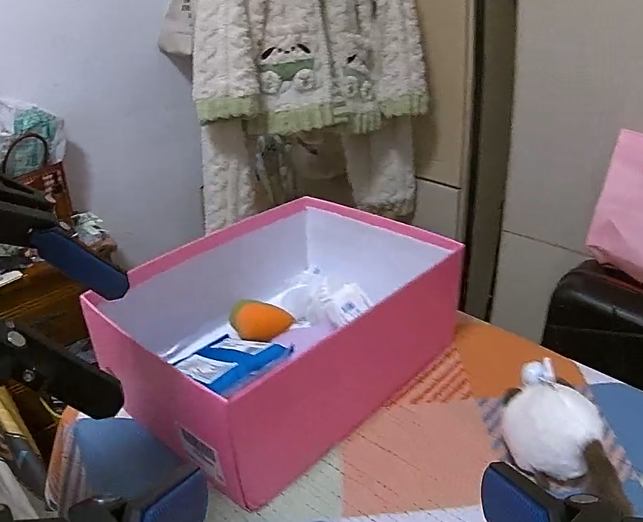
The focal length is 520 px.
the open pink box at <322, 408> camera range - 14.4 in
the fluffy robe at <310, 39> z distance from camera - 41.2 in
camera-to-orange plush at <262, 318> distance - 19.0 in
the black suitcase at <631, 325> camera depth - 32.1 in
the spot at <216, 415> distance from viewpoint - 12.0 in
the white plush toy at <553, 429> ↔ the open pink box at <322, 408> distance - 6.6 in
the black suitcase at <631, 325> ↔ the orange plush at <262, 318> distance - 27.1 in
